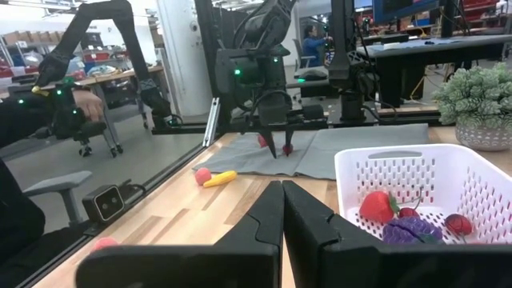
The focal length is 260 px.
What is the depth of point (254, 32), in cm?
46.2
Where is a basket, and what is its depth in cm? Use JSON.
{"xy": [466, 186], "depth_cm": 28.9}
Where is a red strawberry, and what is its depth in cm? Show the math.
Pixel: (376, 210)
Edge pixels: (375, 220), (381, 191)
Apparent size = √((381 − 375)² + (220 − 191)²) = 30 px
True size ≈ 3.6 cm
Depth = focal length × true size / apparent size = 260 × 3.6 / 30 = 31.2 cm
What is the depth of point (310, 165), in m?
0.494
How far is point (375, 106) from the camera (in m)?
0.721
